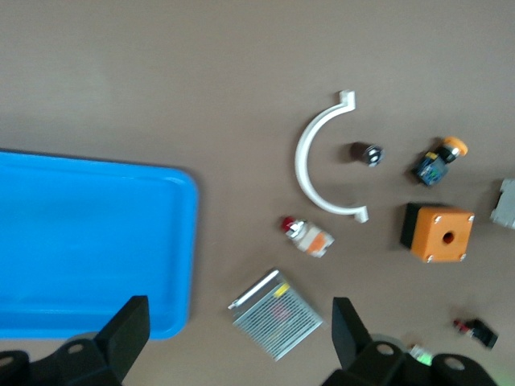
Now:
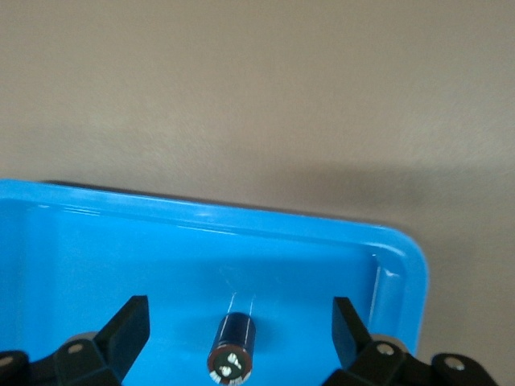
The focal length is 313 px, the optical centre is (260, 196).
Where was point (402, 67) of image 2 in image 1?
[184, 80]
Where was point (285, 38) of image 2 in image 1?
[113, 60]
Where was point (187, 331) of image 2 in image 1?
[72, 233]
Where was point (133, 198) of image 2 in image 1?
[25, 157]
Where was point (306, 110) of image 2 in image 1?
[131, 104]
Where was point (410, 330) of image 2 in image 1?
[190, 221]
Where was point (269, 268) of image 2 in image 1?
[117, 194]
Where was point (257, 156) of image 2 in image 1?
[104, 130]
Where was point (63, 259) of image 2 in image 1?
out of view
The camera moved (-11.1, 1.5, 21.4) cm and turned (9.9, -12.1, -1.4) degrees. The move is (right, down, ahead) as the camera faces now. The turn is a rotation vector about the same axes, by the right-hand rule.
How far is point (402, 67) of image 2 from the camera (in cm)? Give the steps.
In image 1: (184, 80)
Lens distortion: small
With the camera's turn undone = (184, 80) rotated by (-9.9, 12.1, 1.4) degrees = (256, 140)
Disparity in x = 256 - 402 = -146 px
Pixels from centre = 256 - 260 = -4 px
Depth = (focal length * move right - pixels from centre * move ahead) / disparity = (313 * (-11.1) - (-4) * 21.4) / (-146) = (-3474.3 - (-85.6)) / (-146) = -3388.7 / (-146) = 23.2 cm
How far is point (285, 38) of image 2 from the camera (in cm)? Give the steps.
In image 1: (113, 60)
Lens distortion: small
With the camera's turn undone = (113, 60) rotated by (-9.9, 12.1, 1.4) degrees = (195, 125)
Disparity in x = 195 - 285 = -90 px
Pixels from centre = 195 - 260 = -65 px
Depth = (focal length * move right - pixels from centre * move ahead) / disparity = (313 * (-11.1) - (-65) * 21.4) / (-90) = (-3474.3 - (-1391)) / (-90) = -2083.3 / (-90) = 23.1 cm
